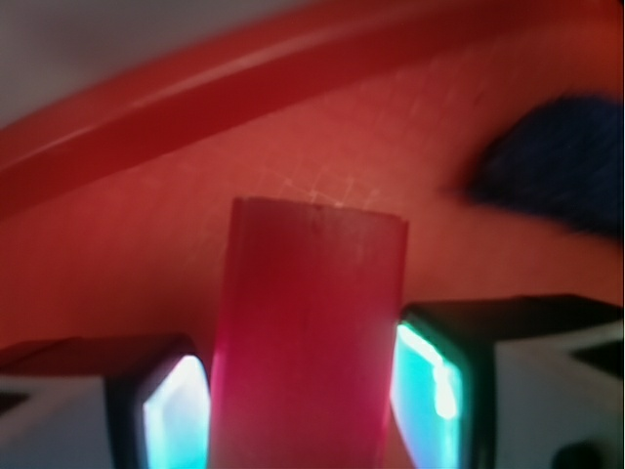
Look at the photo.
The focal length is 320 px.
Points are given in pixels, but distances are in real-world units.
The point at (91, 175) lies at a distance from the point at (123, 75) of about 33 millimetres.
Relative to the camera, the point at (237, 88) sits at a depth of 95 millimetres.
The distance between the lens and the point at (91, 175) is 99 millimetres.
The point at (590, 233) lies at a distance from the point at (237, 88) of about 124 millimetres.
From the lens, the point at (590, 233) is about 99 millimetres away.
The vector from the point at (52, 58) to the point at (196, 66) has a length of 51 millimetres.
